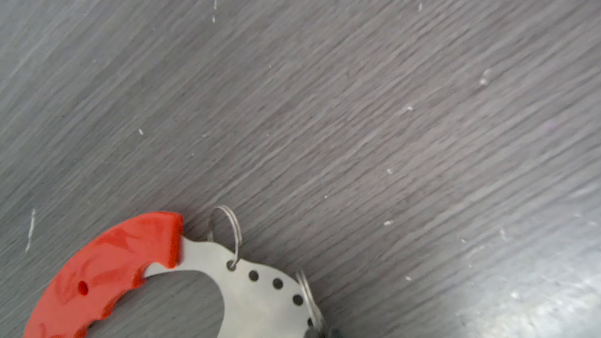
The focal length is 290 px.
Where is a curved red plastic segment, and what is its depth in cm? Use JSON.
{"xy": [104, 271], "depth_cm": 12.4}
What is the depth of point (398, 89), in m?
0.102
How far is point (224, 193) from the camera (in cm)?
12.0
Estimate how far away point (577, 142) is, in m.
0.089
